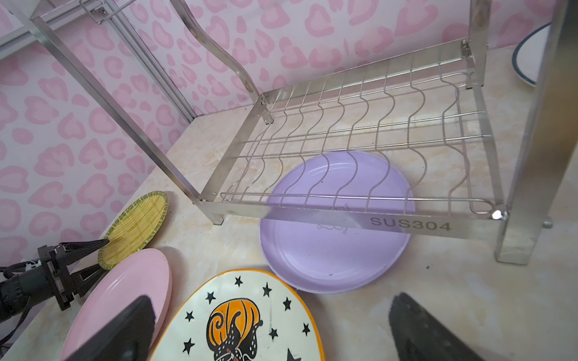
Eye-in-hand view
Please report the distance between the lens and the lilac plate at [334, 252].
Around 30.0 cm.

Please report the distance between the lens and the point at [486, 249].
Around 24.8 cm.

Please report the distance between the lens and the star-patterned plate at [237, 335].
Around 27.8 cm.

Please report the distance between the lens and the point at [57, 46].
Around 22.0 cm.

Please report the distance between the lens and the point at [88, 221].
Around 61.9 cm.

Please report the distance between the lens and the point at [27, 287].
Around 36.0 cm.

